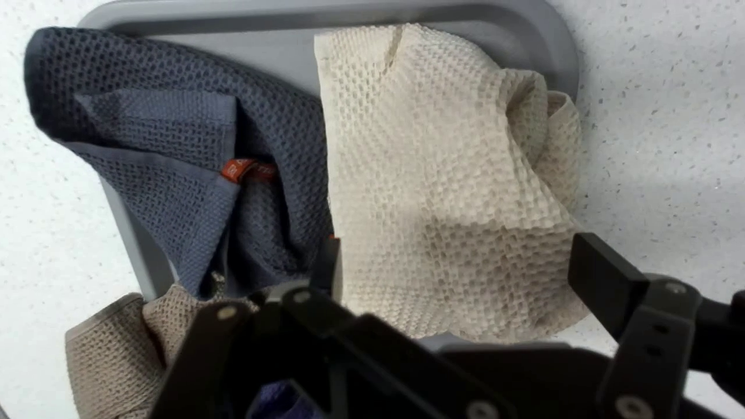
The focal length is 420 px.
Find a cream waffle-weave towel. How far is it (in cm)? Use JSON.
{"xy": [454, 135], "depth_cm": 18.2}
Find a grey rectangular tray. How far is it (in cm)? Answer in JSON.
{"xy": [257, 32], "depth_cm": 25.0}
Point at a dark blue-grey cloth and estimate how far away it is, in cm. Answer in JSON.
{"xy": [153, 108], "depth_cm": 24.4}
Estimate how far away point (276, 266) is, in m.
0.28
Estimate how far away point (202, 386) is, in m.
0.08
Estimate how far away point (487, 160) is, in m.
0.17
